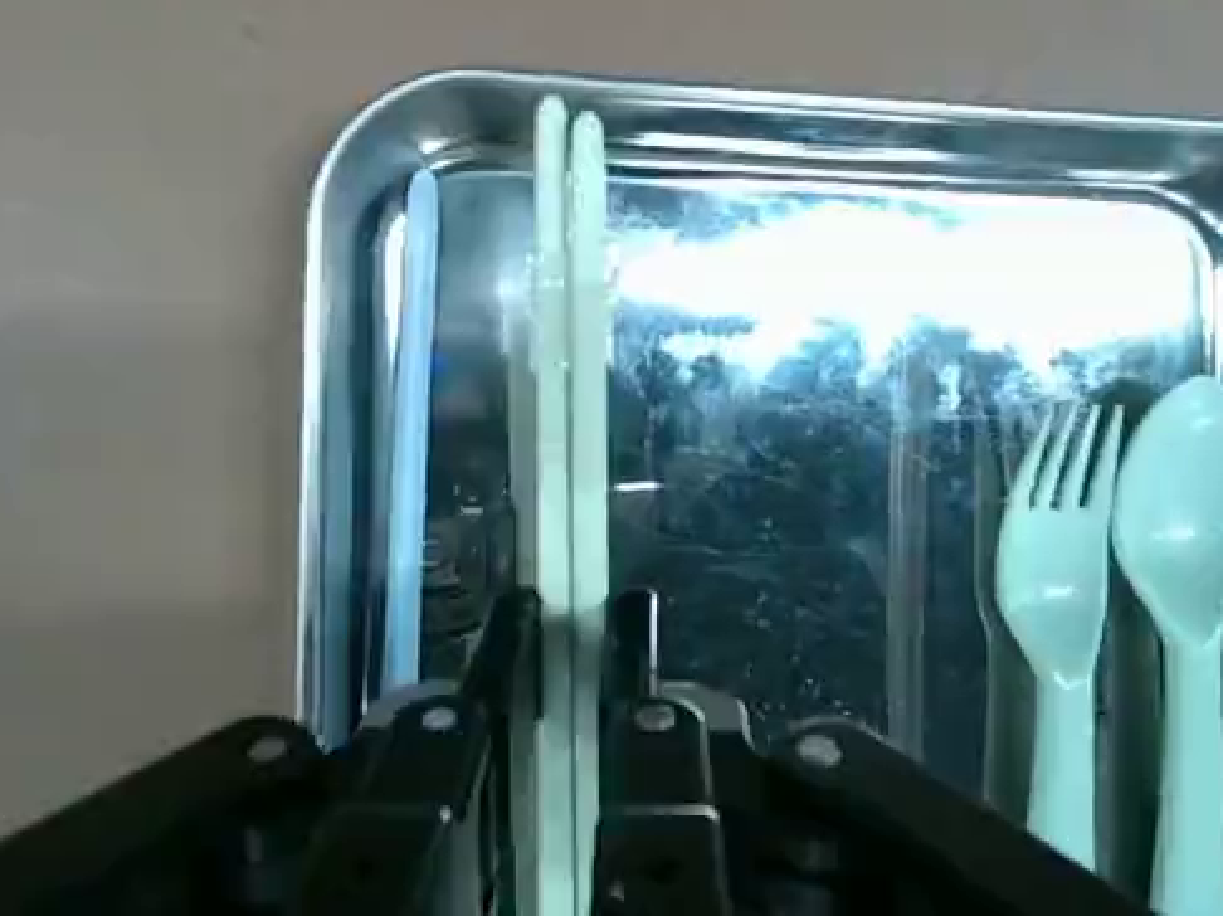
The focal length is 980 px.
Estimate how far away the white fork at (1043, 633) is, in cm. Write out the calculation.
Real span ≈ 2.0 cm
Edge pixels: (1009, 632), (1102, 637)
Span in pixels = √((1102 - 1009)² + (637 - 632)²) = 93 px
Depth = focal length × real span / span in pixels = 980 × 2.0 / 93 = 21.1 cm
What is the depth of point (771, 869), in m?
0.098
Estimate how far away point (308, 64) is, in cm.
18.6
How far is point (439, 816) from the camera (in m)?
0.088
